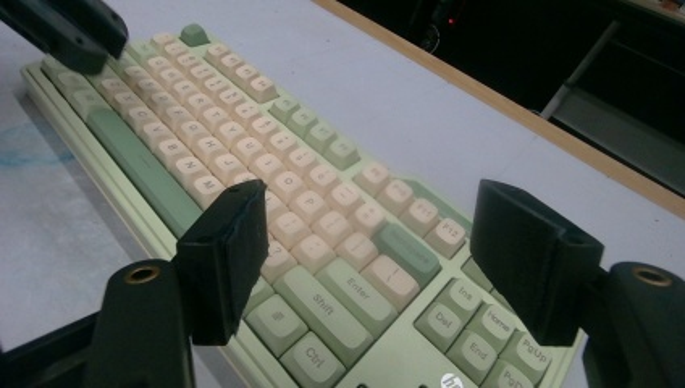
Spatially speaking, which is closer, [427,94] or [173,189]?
[173,189]

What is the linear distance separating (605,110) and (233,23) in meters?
1.51

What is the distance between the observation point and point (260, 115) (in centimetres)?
24.2

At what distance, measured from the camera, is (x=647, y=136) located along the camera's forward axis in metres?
1.31

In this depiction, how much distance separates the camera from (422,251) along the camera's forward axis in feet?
0.62

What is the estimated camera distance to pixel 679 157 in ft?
4.20

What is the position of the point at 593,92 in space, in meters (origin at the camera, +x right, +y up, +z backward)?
(0.989, 0.396, -1.368)

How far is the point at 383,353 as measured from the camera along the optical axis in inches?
6.17

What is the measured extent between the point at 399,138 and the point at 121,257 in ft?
0.77

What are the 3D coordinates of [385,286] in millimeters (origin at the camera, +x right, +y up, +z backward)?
(22, -46, -174)

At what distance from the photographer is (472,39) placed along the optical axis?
1696 mm

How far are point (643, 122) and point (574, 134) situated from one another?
223 millimetres

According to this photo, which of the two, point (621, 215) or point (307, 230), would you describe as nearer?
point (307, 230)

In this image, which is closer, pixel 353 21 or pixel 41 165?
pixel 41 165

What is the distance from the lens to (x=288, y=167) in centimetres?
21.9

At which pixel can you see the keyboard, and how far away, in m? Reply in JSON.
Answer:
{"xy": [267, 162], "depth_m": 0.214}

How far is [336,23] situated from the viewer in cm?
48.3

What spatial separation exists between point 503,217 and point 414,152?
22.8 cm
